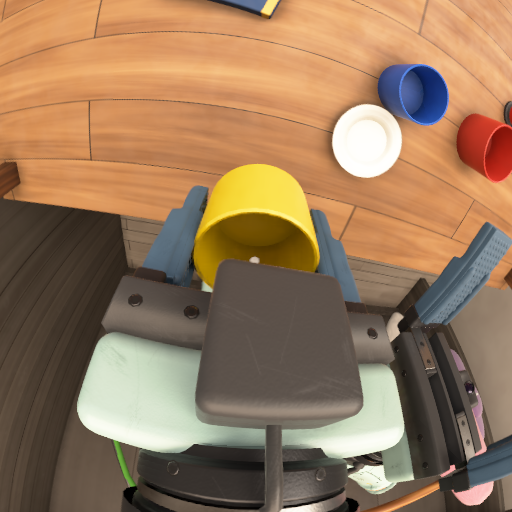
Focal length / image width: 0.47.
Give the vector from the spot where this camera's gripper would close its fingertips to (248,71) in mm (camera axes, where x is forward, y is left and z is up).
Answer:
(87, 10, 205)

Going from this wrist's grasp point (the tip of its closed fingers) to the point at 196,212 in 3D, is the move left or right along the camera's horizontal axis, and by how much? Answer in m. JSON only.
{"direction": "left", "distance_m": 0.031}

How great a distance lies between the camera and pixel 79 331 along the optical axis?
919 mm

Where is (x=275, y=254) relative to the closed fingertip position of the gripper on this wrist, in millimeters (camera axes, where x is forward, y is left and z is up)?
(4, -13, -26)

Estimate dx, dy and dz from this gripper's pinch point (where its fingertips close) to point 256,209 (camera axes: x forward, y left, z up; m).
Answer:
(-0.061, 0.000, -0.008)

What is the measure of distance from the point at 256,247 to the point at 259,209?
0.245 ft

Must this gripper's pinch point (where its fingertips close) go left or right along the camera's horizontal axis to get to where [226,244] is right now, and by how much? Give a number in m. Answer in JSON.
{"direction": "left", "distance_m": 0.020}

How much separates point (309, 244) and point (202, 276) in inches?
2.32

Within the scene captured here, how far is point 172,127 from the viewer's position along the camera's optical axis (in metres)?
0.290

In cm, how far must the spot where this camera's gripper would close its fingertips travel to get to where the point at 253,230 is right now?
1.1

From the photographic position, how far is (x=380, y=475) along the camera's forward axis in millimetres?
198

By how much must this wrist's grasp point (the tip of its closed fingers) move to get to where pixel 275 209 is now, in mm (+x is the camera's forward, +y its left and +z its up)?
(-59, -8, -8)

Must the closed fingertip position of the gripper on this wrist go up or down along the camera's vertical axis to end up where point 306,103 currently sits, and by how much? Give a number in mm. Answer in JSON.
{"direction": "up", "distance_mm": 173}

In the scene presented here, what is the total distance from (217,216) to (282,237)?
0.074 meters

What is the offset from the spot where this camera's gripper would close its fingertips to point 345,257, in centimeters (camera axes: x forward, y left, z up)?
(-3.6, -4.6, -2.8)

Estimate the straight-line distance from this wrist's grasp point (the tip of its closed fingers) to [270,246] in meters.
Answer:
0.025

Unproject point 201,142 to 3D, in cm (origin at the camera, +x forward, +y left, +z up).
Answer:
(30.6, 7.6, 15.8)

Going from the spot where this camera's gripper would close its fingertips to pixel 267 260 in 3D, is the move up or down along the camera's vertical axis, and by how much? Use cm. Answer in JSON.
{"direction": "down", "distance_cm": 3.0}

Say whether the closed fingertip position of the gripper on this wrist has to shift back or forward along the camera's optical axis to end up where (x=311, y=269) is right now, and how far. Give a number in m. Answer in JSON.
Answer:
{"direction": "back", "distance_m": 0.037}

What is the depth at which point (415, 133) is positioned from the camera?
0.278 metres
